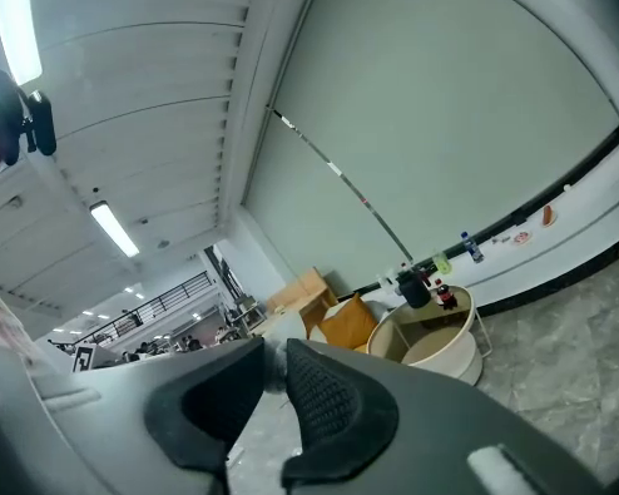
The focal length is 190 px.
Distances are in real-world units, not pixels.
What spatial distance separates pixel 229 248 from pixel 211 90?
3.149m

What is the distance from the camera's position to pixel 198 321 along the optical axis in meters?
4.397

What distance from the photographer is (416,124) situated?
1.039 metres

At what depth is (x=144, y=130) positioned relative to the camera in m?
1.202

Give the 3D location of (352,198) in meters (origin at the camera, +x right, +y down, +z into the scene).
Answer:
(0.384, -0.425, 1.642)

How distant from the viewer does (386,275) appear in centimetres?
160.2

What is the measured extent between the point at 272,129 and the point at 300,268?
1828mm

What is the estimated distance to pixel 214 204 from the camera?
9.947 ft

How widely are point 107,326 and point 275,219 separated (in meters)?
6.510

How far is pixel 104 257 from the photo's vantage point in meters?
1.874

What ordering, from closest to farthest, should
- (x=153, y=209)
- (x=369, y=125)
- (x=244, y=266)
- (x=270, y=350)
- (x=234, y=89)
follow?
1. (x=270, y=350)
2. (x=369, y=125)
3. (x=234, y=89)
4. (x=153, y=209)
5. (x=244, y=266)

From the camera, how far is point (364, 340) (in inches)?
57.68

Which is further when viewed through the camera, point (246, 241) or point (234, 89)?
point (246, 241)

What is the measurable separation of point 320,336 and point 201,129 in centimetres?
252.7

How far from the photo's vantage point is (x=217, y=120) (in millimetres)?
1743

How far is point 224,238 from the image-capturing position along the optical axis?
382.6 cm

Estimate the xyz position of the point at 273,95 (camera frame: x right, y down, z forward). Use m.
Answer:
(-0.312, -1.559, 1.608)

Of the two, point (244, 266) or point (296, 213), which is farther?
point (244, 266)

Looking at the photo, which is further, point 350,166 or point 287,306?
point 287,306

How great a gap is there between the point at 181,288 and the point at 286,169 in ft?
15.263

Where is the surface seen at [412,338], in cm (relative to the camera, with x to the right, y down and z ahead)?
(70.9, 60.5, 116.1)

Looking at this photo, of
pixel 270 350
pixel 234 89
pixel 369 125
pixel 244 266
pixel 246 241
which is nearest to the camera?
pixel 270 350

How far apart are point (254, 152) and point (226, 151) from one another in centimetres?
38.4
